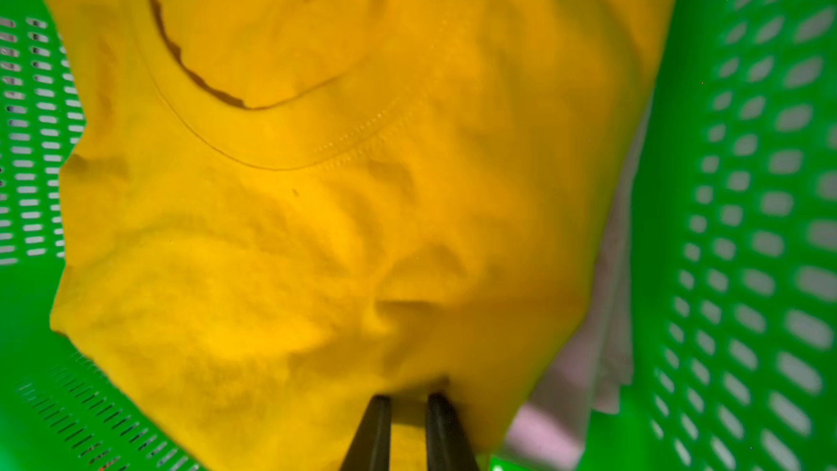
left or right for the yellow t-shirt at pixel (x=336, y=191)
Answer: left
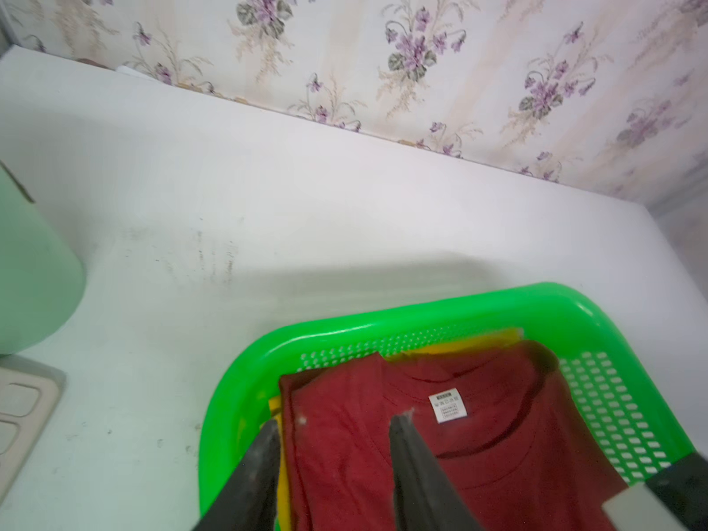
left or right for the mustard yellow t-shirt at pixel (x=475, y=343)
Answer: right
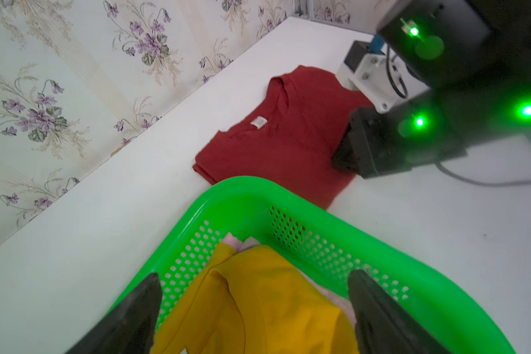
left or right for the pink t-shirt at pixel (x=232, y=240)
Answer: left
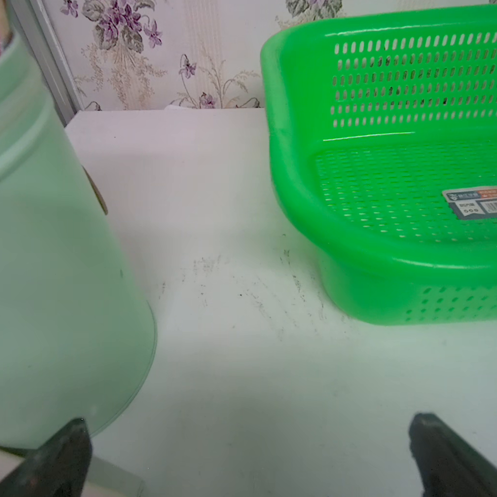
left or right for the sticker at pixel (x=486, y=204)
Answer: right
